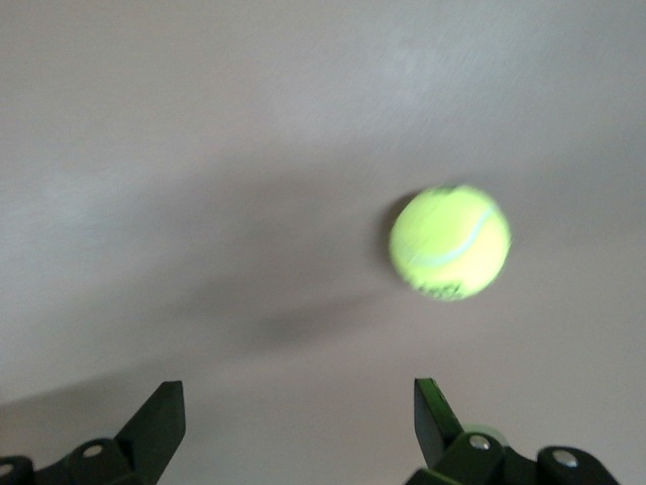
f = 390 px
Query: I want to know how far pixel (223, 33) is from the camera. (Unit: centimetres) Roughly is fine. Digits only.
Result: 24
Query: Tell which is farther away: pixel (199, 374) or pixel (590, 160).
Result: pixel (199, 374)
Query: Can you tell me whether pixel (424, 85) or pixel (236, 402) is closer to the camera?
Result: pixel (424, 85)
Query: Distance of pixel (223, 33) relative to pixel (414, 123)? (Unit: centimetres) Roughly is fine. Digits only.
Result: 13
